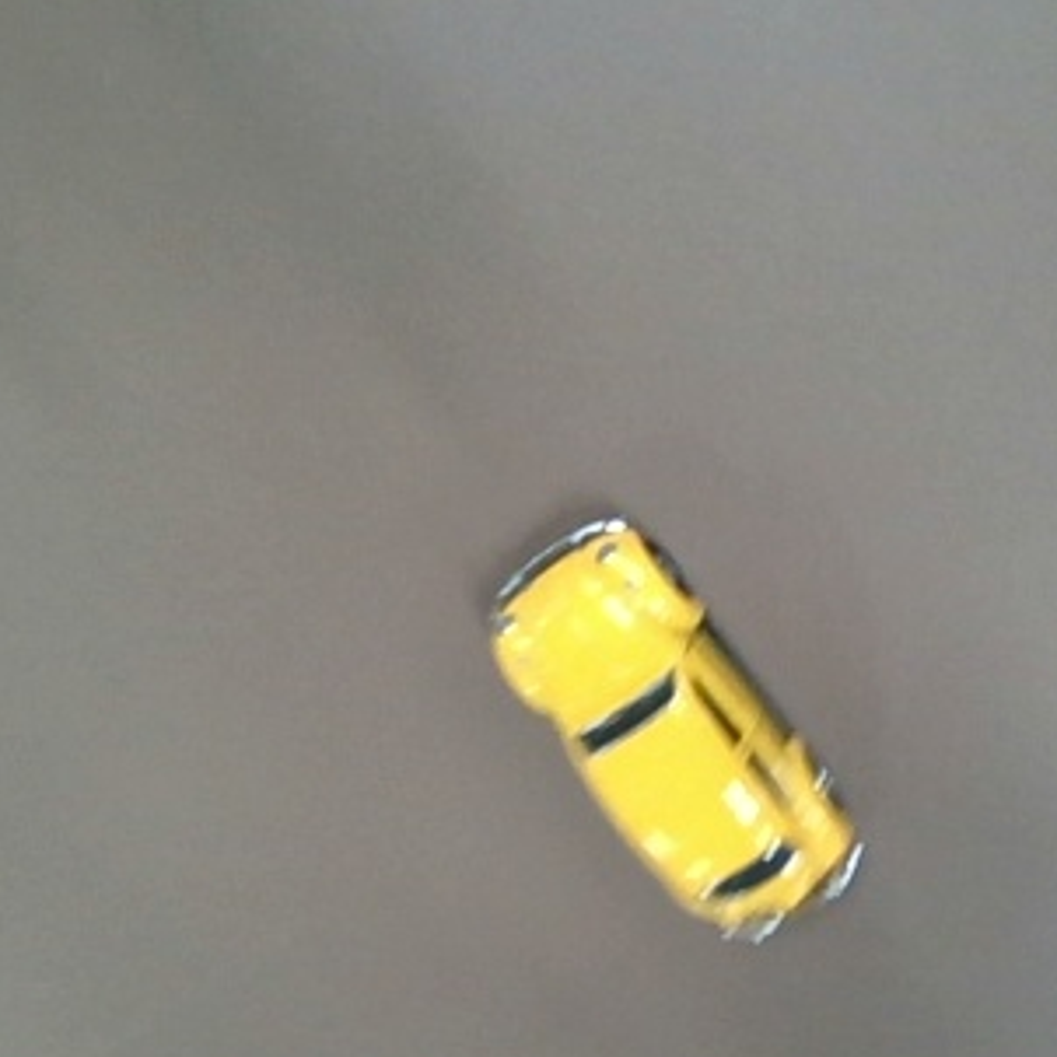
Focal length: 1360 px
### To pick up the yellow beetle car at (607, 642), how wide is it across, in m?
approximately 0.048 meters

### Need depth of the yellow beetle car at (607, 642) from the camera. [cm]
approximately 31.3 centimeters

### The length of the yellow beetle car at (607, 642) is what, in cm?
approximately 10.6 centimeters

